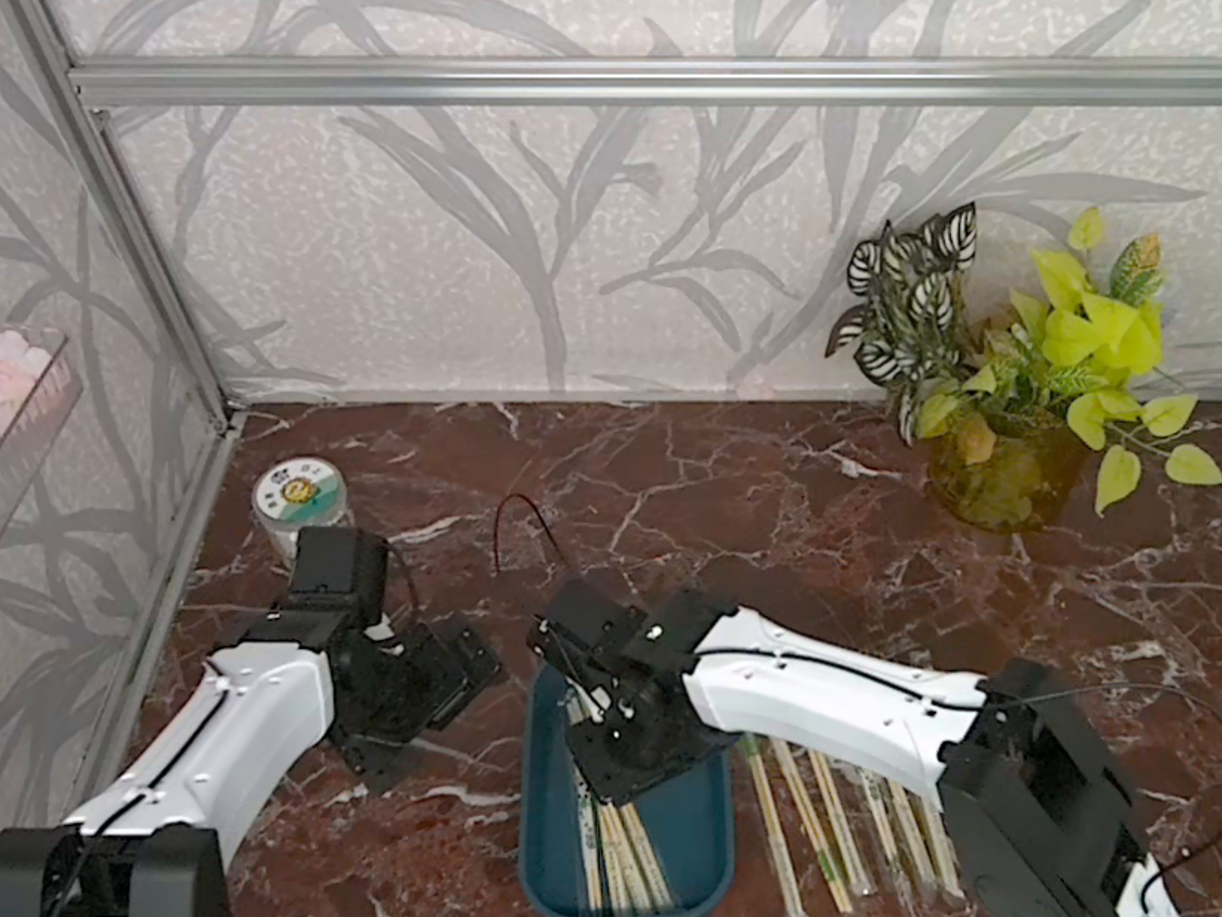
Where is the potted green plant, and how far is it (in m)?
(1000, 402), 0.981 m
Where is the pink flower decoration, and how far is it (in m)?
(6, 378), 0.772 m
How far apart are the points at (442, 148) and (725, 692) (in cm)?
63.7
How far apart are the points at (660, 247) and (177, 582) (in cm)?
59.7
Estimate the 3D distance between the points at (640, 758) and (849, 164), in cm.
59.9
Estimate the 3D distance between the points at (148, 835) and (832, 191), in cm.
84.7
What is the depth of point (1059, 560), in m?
1.096
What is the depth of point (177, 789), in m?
0.494
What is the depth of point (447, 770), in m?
0.947
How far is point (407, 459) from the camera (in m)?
1.184
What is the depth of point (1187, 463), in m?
0.909
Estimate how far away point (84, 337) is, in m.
1.028
